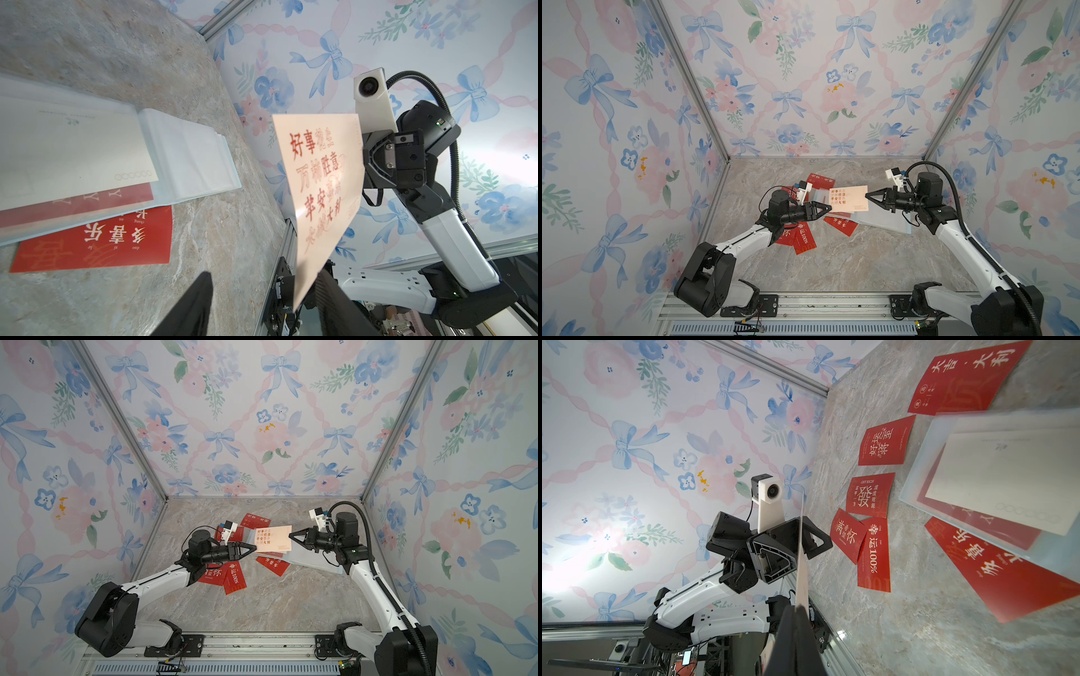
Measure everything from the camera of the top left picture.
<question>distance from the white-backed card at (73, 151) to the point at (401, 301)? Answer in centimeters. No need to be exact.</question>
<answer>Around 59 cm, point to point.</answer>
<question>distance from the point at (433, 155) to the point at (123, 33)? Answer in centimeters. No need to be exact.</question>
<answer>Around 55 cm, point to point.</answer>
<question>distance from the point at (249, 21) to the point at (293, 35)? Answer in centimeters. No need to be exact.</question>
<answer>Around 17 cm, point to point.</answer>
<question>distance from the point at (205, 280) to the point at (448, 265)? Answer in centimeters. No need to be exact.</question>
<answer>Around 44 cm, point to point.</answer>
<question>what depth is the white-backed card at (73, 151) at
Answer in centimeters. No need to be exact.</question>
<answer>It's roughly 19 cm from the lens.</answer>
